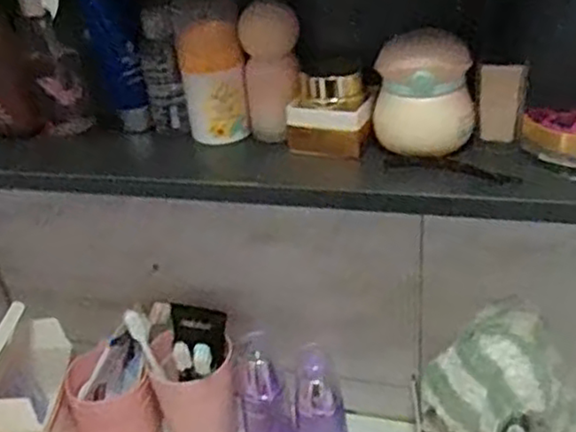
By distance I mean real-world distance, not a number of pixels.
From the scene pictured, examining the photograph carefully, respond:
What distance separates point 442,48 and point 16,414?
472 millimetres

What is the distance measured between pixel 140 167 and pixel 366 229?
0.660 feet

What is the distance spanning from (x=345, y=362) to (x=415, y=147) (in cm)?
27.2

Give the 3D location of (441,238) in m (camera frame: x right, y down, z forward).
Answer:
(0.128, 0.019, 0.584)

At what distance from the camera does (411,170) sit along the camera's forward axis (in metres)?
0.46

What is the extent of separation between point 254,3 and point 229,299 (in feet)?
1.03

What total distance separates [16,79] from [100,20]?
9.4 cm

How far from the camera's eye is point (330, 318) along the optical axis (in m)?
0.65

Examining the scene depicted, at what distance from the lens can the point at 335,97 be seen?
1.558ft

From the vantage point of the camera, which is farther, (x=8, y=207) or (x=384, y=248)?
(x=8, y=207)

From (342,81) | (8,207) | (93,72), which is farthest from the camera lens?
(8,207)

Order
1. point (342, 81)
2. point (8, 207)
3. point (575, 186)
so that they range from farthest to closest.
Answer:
point (8, 207) > point (342, 81) > point (575, 186)

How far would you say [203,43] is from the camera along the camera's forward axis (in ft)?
1.60

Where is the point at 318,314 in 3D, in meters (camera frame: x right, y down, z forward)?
(0.029, 0.093, 0.655)

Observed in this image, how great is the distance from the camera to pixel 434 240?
0.59m

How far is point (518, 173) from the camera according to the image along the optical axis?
1.439 ft

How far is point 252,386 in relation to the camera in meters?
0.64

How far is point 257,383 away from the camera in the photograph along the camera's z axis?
2.089 feet

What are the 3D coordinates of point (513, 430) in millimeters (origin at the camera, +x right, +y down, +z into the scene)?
(135, 129, 418)

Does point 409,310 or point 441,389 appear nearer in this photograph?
point 441,389

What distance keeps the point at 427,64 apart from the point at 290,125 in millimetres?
103

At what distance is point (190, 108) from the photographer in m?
0.52

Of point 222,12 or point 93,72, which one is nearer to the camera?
point 222,12
